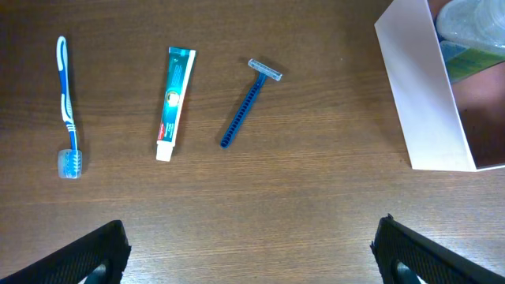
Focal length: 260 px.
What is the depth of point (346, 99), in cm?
32.0
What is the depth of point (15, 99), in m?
0.34
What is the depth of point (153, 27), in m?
0.34
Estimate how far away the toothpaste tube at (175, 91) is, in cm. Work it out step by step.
Real size ≈ 14.4 cm
Endpoints: (165, 160), (182, 49)
Apparent size = √((182 − 165)² + (160 − 49)²) = 112 px
Distance from the camera = focal length × real size ÷ apparent size = 260 × 14.4 ÷ 112 = 33.4 cm
